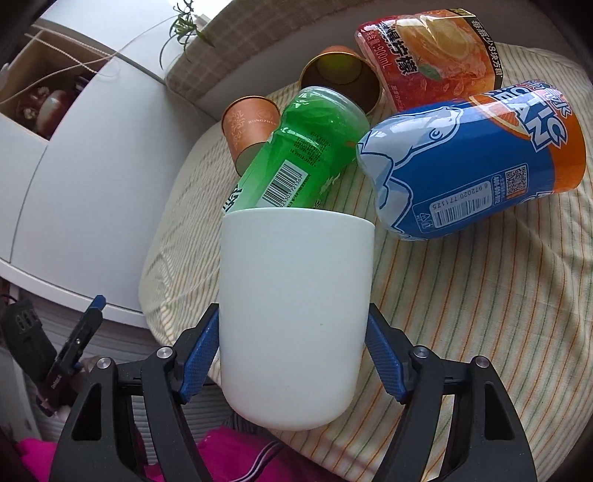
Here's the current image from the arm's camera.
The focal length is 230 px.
please estimate depth for the white cup at pixel (295,312)
In millimetres, please. Tell me briefly.

That's 78 millimetres.

Is the spot at pixel (217,254) further away from the camera than the spot at pixel (175,69)? Return a boolean.

false

Depth of the spot at pixel (260,119) from the viewer, in millimetres? Tell me briefly.

The camera is 199 millimetres from the spot at pixel (260,119).

Give the depth of the spot at pixel (197,138) relative to the camera. In millimetres, please. Tell me briefly.

Approximately 581 millimetres.

Does the spot at pixel (320,190) or the spot at pixel (118,172) sit farther from the camera? Tell me briefly.

I'd go with the spot at pixel (118,172).

